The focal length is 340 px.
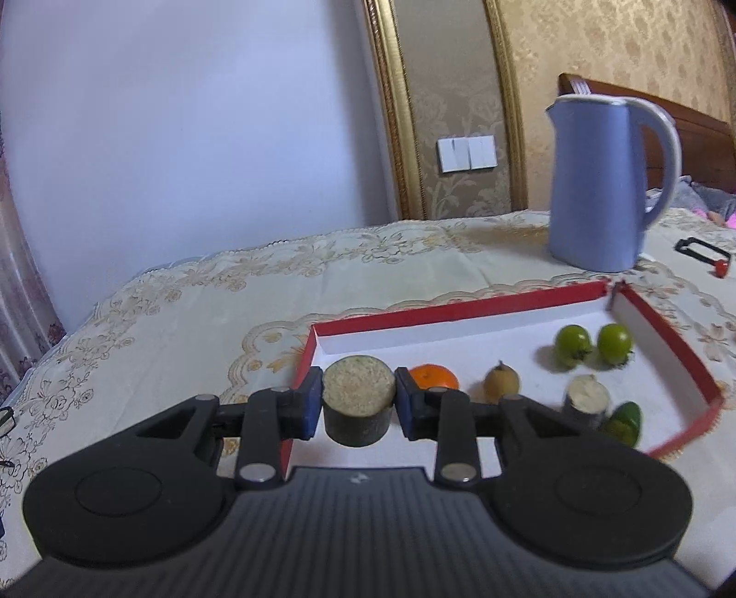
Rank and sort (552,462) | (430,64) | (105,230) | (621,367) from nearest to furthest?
(552,462) < (621,367) < (430,64) < (105,230)

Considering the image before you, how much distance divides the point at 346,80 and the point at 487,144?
42.0 cm

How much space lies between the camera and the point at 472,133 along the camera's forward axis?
0.822m

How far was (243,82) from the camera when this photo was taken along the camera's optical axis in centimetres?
74.9

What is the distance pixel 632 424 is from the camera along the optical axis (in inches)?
6.04

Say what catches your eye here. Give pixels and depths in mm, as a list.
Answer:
- dark-skinned sugarcane stub (359,400): 124 mm

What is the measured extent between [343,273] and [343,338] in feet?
0.599

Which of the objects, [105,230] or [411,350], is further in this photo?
[105,230]

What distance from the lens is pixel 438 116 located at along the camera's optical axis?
0.790 metres

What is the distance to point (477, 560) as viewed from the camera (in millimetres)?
38

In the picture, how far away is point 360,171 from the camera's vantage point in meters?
0.907

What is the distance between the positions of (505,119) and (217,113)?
788 mm

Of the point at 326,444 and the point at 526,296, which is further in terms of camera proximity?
the point at 526,296

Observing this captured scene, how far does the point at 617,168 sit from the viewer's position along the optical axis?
314 mm

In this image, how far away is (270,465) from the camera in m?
0.063

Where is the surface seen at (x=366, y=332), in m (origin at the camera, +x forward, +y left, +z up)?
(0.313, -0.007, -0.038)

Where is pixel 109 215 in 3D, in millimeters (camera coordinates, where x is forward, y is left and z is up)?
(802, 738, 224)

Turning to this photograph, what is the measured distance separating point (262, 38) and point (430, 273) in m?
0.782
